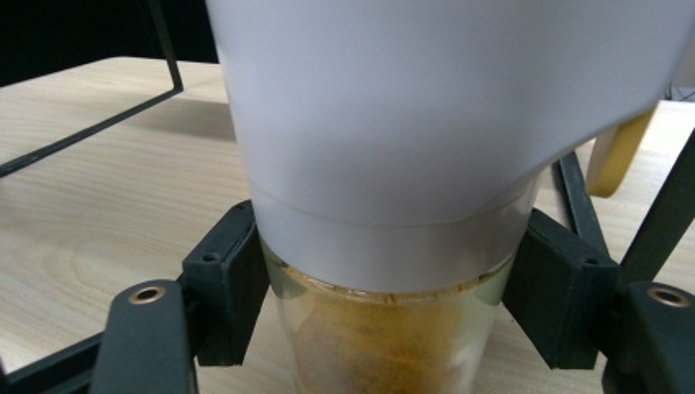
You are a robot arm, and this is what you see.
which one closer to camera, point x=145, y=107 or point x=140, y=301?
Point x=140, y=301.
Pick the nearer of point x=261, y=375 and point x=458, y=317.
Point x=458, y=317.
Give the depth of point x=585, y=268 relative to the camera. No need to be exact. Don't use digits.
Sixty-eight millimetres.
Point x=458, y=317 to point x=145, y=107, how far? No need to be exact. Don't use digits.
Four hundred thirty-six millimetres.
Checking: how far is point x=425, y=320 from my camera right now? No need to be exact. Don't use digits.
Sixty-four millimetres.
